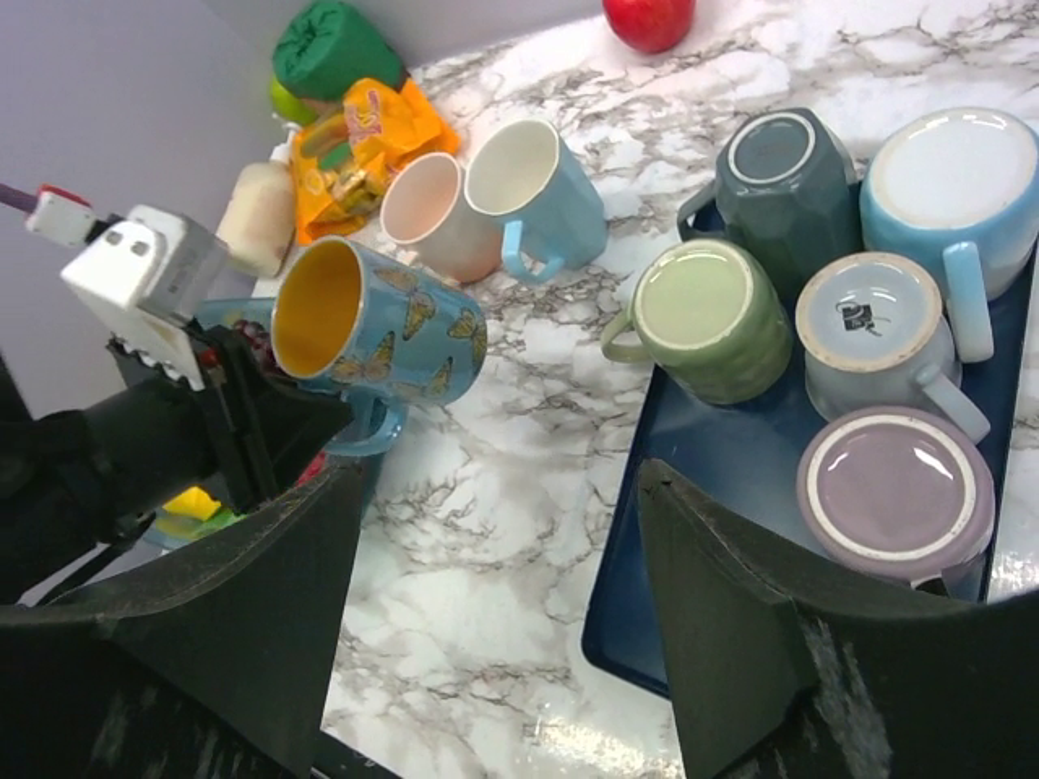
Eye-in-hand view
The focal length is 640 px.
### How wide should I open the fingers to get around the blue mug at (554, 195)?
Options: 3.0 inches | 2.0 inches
3.0 inches

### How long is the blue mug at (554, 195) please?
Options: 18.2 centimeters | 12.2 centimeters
12.2 centimeters

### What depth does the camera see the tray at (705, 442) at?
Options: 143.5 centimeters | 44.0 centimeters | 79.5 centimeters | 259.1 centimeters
44.0 centimeters

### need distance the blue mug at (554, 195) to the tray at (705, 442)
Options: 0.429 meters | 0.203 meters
0.203 meters

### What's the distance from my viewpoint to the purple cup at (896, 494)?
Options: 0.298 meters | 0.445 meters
0.298 meters

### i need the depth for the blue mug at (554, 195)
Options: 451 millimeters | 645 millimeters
451 millimeters

